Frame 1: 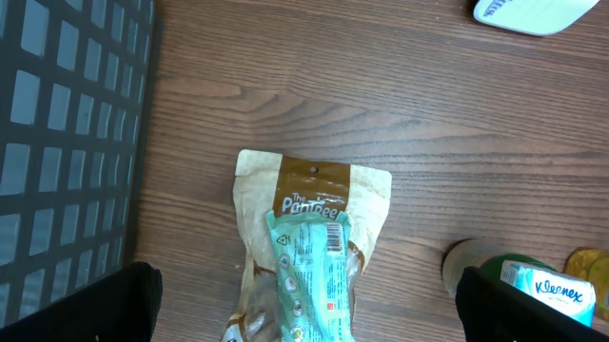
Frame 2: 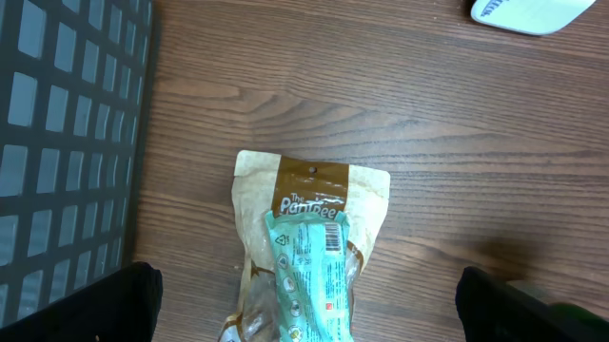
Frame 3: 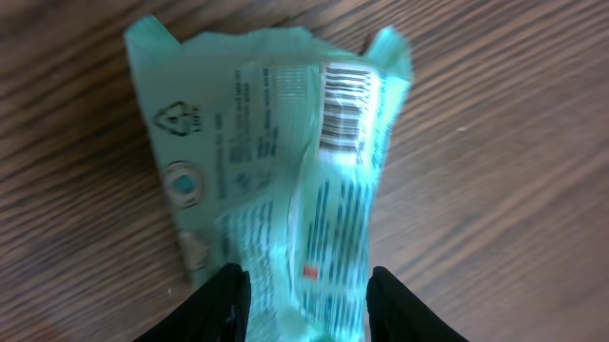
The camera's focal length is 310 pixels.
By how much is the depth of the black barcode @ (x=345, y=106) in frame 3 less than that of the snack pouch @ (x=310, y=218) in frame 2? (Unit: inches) 7.6
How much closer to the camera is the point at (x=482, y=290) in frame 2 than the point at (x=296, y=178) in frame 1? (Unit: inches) 8.4
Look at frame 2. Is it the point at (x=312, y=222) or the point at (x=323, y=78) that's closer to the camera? point at (x=312, y=222)
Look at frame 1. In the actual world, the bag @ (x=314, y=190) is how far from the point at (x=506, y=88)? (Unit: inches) 8.8
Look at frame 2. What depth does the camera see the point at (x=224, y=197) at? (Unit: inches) 12.5
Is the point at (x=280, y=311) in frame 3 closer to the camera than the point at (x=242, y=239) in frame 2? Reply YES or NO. YES
